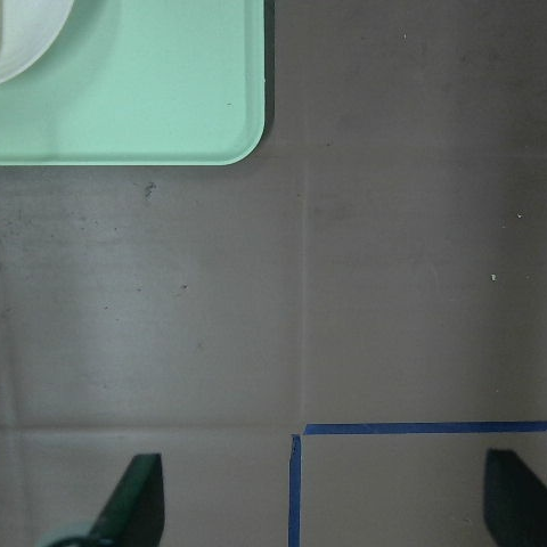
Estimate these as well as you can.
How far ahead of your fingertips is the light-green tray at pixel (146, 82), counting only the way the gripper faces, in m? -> Approximately 0.245 m
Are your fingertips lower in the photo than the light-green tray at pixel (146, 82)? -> Yes
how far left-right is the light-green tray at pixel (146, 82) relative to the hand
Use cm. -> Left 11.3 cm
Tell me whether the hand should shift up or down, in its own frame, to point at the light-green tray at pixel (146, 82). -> Up
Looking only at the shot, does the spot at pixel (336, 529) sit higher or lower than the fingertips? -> Lower
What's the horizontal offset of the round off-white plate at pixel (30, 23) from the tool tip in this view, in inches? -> Left 7.6 in
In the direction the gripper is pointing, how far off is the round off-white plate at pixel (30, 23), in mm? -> Approximately 236 mm
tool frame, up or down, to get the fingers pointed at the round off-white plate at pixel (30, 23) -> Up
